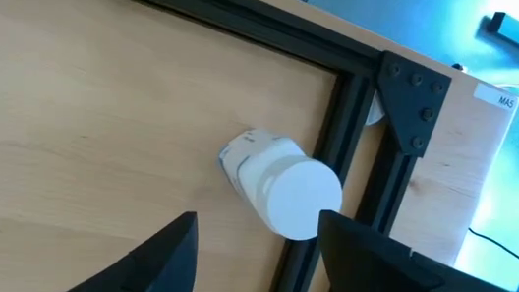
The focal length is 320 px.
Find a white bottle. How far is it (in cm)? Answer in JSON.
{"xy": [290, 187], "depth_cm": 15.0}
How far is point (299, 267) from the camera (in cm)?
24.0
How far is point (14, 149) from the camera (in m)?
0.191
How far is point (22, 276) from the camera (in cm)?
20.8
